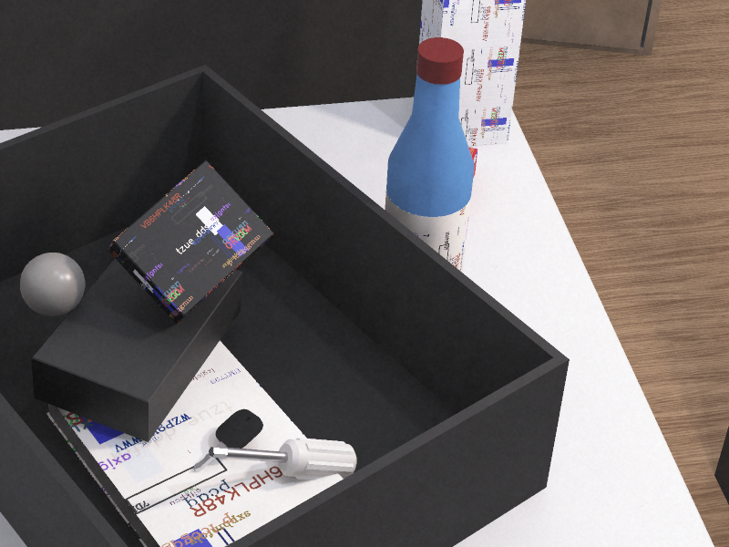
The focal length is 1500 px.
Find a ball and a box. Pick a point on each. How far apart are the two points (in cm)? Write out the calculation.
Ball: at (52, 283), depth ~ 98.1 cm
Box: at (190, 242), depth ~ 99.3 cm
Offset across the image ~ 9.4 cm
Depth offset = 99.3 - 98.1 = 1.2 cm
Distance = sqrt(offset across the image**2 + depth offset**2) = sqrt(9.4**2 + 1.2**2) = 9.5 cm
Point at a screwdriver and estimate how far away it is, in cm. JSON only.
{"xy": [300, 458], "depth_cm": 94.6}
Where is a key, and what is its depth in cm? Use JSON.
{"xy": [235, 433], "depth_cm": 96.9}
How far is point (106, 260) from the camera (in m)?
1.152
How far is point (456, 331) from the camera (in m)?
1.001
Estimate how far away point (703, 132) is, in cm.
235.2
